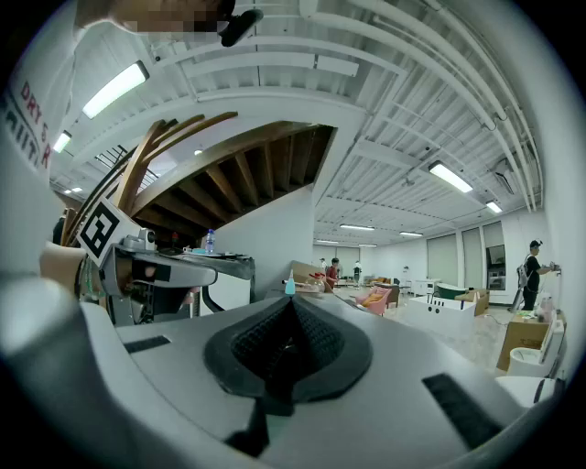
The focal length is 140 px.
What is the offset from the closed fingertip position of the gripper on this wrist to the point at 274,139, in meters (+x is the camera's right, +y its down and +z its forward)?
(-0.163, -0.842, 0.966)

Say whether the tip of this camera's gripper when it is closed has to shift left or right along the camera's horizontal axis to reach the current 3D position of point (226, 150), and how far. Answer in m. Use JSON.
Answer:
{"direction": "left", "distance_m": 0.545}

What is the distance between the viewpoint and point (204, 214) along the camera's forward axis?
70.06 inches

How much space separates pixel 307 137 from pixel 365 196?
2.134 m

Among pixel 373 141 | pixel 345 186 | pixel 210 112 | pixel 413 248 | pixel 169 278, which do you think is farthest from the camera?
pixel 413 248

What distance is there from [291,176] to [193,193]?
1.410 m

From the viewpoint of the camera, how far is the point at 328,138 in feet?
4.811

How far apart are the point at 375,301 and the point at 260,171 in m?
3.457

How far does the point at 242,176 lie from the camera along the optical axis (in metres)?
1.381

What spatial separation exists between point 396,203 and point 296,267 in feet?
9.641

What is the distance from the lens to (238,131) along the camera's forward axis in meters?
1.042

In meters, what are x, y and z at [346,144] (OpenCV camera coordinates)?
(0.575, -0.944, 1.321)

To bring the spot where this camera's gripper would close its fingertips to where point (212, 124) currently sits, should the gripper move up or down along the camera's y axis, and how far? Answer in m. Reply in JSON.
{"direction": "up", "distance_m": 1.035}

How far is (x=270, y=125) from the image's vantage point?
107.5 cm

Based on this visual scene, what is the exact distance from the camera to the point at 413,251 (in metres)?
4.109

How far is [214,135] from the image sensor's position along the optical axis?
102.0 centimetres

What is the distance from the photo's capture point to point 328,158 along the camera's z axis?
5.165ft

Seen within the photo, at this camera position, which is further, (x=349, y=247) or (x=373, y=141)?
(x=349, y=247)

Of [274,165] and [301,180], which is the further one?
[301,180]

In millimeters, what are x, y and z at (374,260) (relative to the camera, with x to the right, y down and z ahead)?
(3360, 1252, 5289)

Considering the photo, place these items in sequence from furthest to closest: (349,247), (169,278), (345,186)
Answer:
(349,247) → (345,186) → (169,278)

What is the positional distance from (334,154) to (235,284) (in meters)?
1.673

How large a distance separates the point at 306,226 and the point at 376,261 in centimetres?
446.8

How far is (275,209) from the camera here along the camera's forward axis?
2271 millimetres

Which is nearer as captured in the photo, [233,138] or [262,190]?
[233,138]

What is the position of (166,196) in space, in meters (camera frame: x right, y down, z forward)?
(-1.232, -0.331, 1.041)

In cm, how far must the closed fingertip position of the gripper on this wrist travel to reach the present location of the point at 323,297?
109.9
